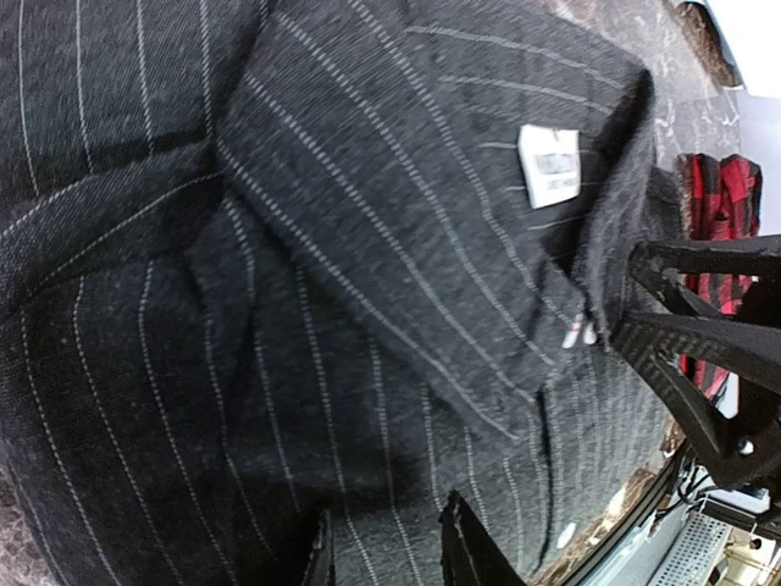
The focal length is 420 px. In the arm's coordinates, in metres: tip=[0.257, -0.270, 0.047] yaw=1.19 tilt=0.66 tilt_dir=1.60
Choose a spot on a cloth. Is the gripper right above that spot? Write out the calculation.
Cloth: pixel (291, 298)
Where the gripper would land: (390, 516)
Offset right in the image: about -0.019 m
Offset up in the image: about 0.055 m
Image right, in the arm's axes = (cos(yaw), sin(yaw)) = (cos(1.19), sin(1.19)) = (0.372, 0.928)
Image up, in the arm's axes = (-sin(yaw), cos(yaw)) = (-0.928, 0.372)
Move = offset right * image right + offset up * image up = -0.019 * (0.372, 0.928) + 0.055 * (-0.928, 0.372) = (-0.058, 0.003) m
Target = tip + move = (0.257, -0.270) + (-0.058, 0.003) = (0.199, -0.267) m
Length of the move = sqrt((-0.058)^2 + 0.003^2) = 0.058 m
Lined up (within 0.02 m)? 0.058 >= 0.02, so no
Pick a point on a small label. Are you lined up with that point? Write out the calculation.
Small label: pixel (549, 151)
Where the gripper would land: (390, 516)
Offset right in the image: about 0.057 m
Offset up in the image: about 0.090 m
Image right, in the arm's axes = (cos(yaw), sin(yaw)) = (cos(1.19), sin(1.19)) = (0.372, 0.928)
Image up, in the arm's axes = (-sin(yaw), cos(yaw)) = (-0.928, 0.372)
Move = offset right * image right + offset up * image up = 0.057 * (0.372, 0.928) + 0.090 * (-0.928, 0.372) = (-0.062, 0.086) m
Target = tip + move = (0.257, -0.270) + (-0.062, 0.086) = (0.195, -0.184) m
Length of the move = sqrt((-0.062)^2 + 0.086^2) = 0.106 m
Lined up (within 0.02 m)? 0.106 >= 0.02, so no
